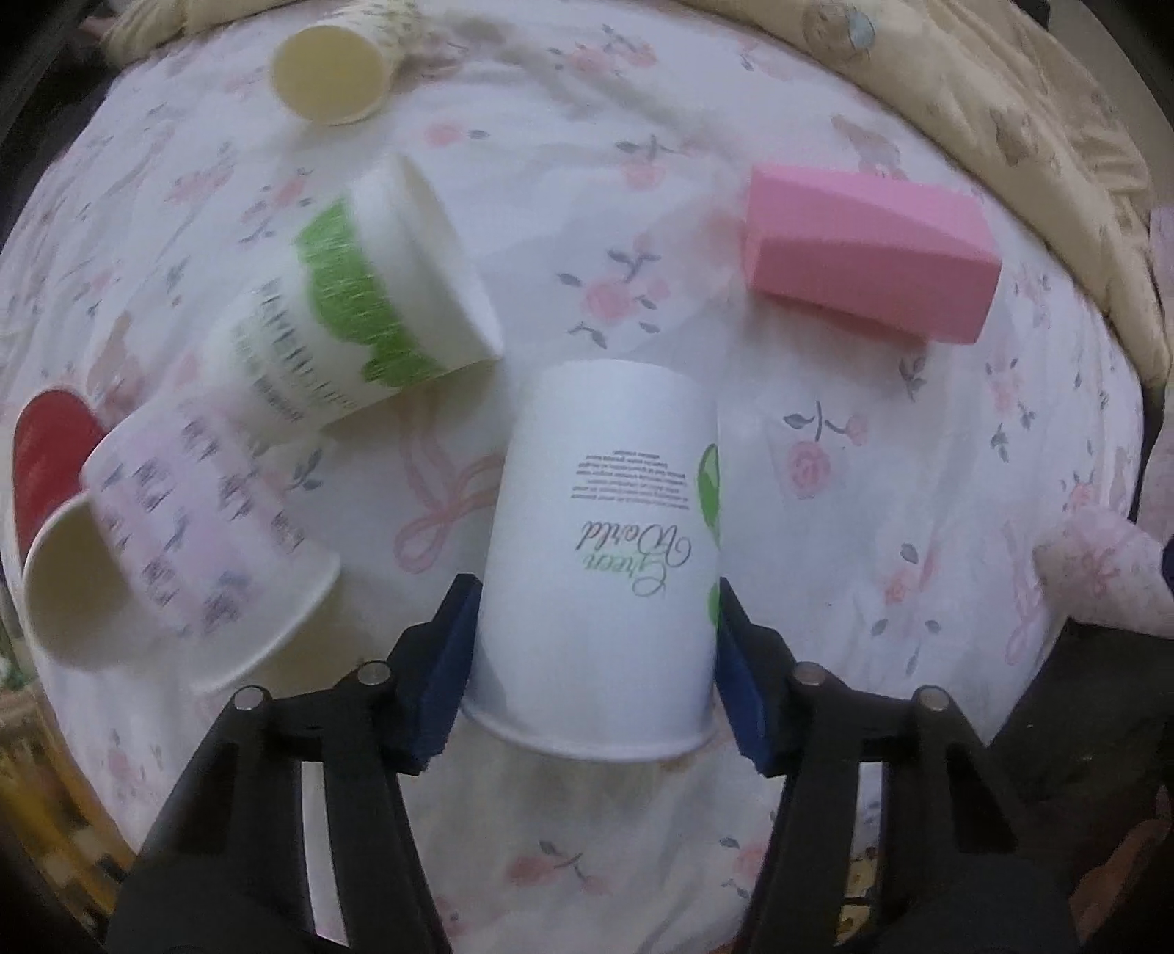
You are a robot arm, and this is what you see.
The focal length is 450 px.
the white paper cup at pixel (609, 544) camera distance:
3.4 in
the white paper cup at pixel (609, 544) span across:
2.0 in
which nearer the floral bed sheet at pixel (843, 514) or the pink faceted cup at pixel (866, 249):
the pink faceted cup
Distance (the floral bed sheet, the pink faceted cup at pixel (866, 249)):
3.9 in
